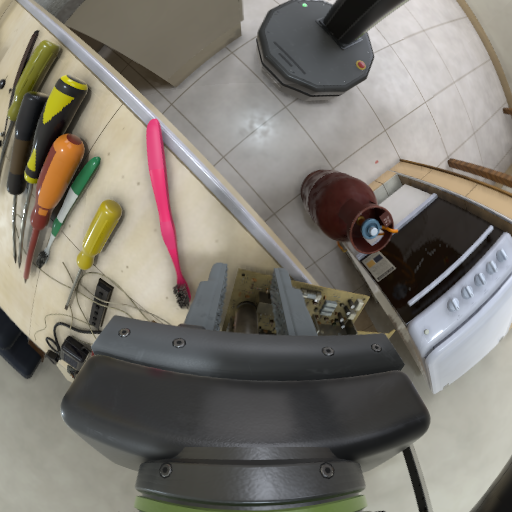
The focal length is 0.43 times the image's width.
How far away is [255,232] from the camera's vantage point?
195 millimetres

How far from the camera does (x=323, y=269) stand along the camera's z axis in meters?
1.403

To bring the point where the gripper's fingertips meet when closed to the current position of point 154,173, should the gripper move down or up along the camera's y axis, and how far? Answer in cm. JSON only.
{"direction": "up", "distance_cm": 8.3}

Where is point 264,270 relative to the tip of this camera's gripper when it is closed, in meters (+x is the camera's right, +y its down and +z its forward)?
(0.013, -0.002, 0.052)

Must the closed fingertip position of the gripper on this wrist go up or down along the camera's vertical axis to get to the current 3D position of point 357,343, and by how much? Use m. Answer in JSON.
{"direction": "down", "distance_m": 0.017}

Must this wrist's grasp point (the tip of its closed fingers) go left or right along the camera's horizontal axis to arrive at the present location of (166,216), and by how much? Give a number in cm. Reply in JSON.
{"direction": "left", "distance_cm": 7.2}

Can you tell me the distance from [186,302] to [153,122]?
0.176 metres

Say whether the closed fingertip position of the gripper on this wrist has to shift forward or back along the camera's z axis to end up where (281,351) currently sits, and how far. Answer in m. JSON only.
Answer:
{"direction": "back", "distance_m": 0.095}

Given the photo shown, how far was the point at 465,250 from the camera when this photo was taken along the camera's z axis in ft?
1.606

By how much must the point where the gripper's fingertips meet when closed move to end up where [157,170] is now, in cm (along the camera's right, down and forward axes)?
(-7.5, -8.5, -0.6)

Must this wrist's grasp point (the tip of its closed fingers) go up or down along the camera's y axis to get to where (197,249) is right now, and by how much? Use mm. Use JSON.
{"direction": "up", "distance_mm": 22}

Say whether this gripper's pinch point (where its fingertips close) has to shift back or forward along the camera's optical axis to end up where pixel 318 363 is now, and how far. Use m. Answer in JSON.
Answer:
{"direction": "back", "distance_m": 0.100}

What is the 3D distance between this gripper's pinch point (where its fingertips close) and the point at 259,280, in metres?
0.053

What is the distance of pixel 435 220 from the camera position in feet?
2.173

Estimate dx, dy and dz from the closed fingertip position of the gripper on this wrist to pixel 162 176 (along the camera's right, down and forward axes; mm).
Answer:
(-71, -80, -3)

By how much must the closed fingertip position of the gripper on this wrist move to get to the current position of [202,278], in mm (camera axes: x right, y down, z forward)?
(-49, 7, 55)

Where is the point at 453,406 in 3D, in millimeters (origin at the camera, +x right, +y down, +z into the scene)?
(982, 748, 589)

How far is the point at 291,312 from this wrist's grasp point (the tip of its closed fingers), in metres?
0.060
